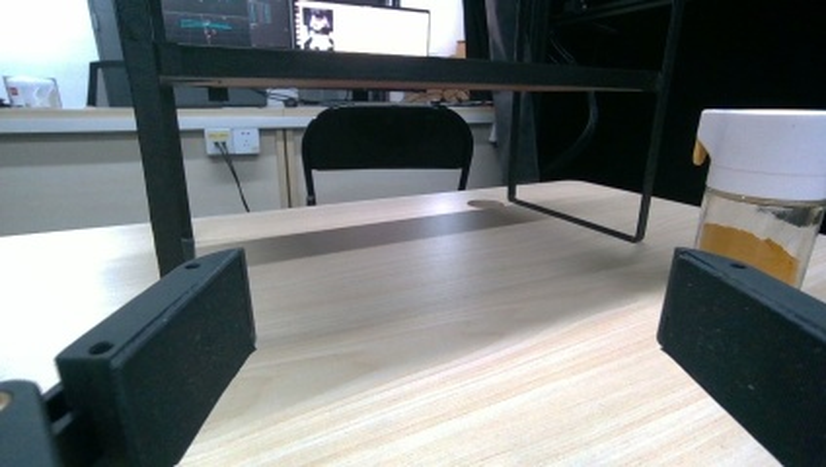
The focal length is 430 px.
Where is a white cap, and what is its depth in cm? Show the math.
Position in the image: (764, 144)
Edges: (761, 197), (762, 111)
Apparent size = sqrt((762 - 761)^2 + (197 - 111)^2) = 86 px
Physical size: about 4.1 cm
Depth = focal length * physical size / apparent size = 430 * 4.1 / 86 = 20.5 cm
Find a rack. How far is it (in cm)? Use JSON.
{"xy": [339, 71], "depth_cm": 23.7}
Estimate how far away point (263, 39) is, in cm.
171.9
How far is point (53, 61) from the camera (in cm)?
181.6
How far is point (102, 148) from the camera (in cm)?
129.0
